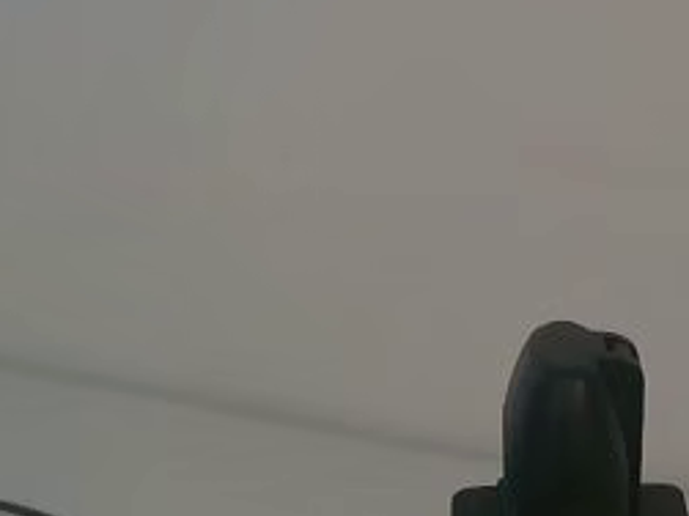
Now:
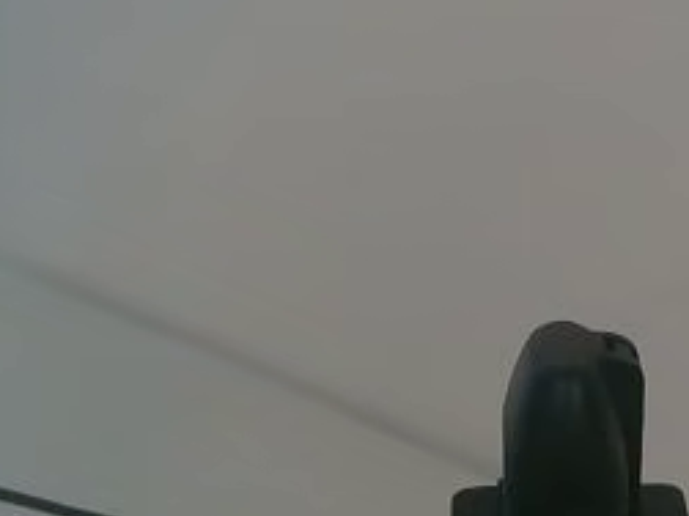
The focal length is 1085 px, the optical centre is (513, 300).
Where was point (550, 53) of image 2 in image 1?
out of view
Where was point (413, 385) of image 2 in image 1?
[98, 308]
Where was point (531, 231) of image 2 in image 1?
[172, 151]
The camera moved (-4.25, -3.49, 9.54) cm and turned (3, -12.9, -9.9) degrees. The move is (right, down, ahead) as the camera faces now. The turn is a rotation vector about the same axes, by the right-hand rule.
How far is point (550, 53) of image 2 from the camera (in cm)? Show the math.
Same point in image 1: out of view, so can't triangulate
Depth ≈ 46.3 cm
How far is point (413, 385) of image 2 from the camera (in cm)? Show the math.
Same point in image 1: (98, 308)
Lens distortion: small
Without the rotation = (98, 308) rotated by (-3, 12.9, 9.9) degrees = (358, 316)
Disparity in y = 316 - 385 = -69 px
Pixels from centre = 316 - 300 = 16 px
Depth = (focal length * move down - pixels from centre * move ahead) / disparity = (1085 * (-3.49) - 16 * 9.54) / (-69) = (-3786.65 - 152.64) / (-69) = -3939.29 / (-69) = 57.1 cm
